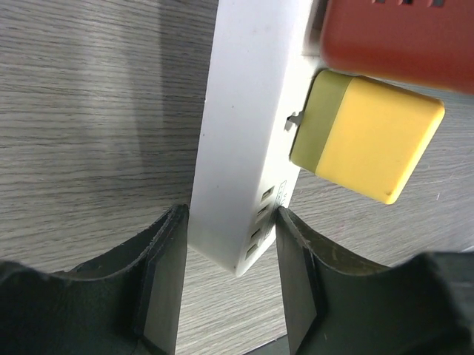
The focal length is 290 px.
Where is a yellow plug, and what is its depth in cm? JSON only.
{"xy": [366, 137], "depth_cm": 10.1}
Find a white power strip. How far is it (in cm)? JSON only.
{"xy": [237, 140], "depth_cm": 10.8}
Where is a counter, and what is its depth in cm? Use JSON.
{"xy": [89, 111], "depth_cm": 12.6}
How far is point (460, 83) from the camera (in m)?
0.072
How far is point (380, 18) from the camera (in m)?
0.075
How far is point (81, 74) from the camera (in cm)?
12.2
